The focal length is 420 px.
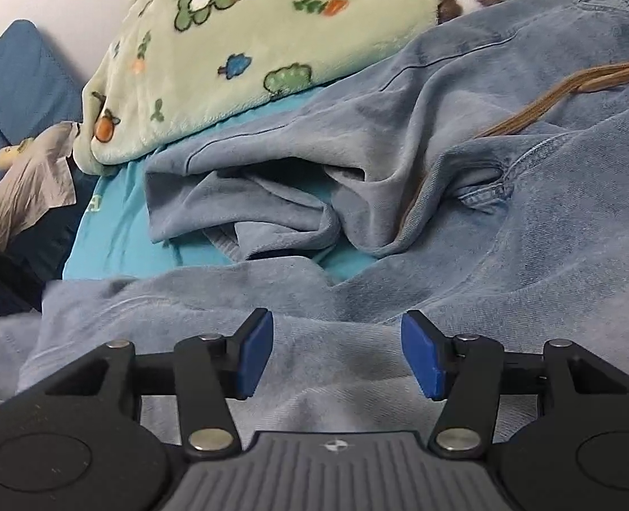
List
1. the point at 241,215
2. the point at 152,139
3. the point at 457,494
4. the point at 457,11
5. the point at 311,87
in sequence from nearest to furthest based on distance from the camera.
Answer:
the point at 457,494 < the point at 241,215 < the point at 457,11 < the point at 311,87 < the point at 152,139

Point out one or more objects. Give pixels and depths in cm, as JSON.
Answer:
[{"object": "jeans", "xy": [534, 198], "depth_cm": 21.3}, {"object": "green blanket", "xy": [281, 11], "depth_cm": 53.9}]

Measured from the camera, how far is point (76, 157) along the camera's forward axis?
2.247 feet

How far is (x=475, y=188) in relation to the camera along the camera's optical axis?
26.3 cm

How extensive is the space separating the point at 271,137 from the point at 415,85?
0.14 m

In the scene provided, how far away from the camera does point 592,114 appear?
0.724 ft

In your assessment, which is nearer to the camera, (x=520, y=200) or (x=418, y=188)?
(x=520, y=200)

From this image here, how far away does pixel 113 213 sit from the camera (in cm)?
60.8

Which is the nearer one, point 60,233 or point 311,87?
point 311,87

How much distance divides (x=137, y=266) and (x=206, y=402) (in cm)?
42.5

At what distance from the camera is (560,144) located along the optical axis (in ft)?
0.68

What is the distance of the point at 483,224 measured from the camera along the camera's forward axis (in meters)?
0.26

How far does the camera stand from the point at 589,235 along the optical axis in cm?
19.1

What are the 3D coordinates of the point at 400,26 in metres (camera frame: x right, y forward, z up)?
(0.102, 0.445, 0.273)

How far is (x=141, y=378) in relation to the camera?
8.4 cm

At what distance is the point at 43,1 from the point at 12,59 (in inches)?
7.99

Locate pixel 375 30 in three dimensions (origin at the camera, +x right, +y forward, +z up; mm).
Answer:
(72, 461, 275)

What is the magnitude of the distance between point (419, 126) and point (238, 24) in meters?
0.41
